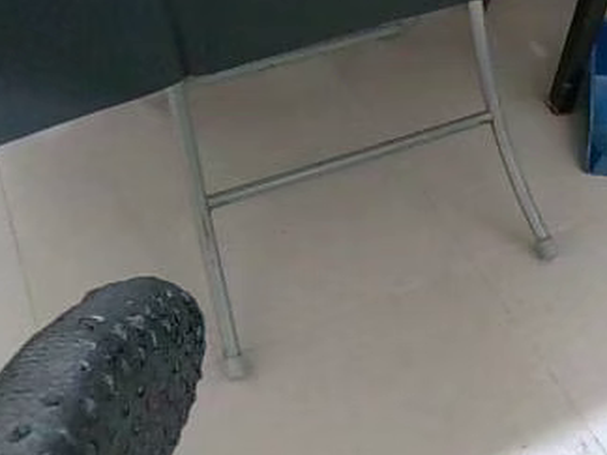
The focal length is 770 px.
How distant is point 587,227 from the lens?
1.026 metres

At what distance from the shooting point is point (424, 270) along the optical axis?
3.219 feet

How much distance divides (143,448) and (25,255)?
972mm

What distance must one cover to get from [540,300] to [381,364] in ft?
0.753

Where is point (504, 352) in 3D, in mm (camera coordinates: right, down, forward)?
(249, 156, 915)

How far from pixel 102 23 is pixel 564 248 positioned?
820 millimetres

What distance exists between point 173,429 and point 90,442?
0.024 m

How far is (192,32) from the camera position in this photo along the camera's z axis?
13.45 inches

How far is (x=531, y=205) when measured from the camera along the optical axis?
3.257 feet

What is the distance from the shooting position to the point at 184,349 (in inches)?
3.78

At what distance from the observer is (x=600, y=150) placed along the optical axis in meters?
1.080

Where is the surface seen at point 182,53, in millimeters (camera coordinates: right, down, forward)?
(-53, -78, 347)

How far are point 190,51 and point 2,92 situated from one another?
0.079m

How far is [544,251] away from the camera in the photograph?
0.992 meters

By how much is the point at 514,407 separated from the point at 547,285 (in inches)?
7.13

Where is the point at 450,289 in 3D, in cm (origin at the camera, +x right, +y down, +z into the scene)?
(19.0, 8.0, 96.5)

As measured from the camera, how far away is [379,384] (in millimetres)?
893

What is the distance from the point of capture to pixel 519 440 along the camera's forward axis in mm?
852
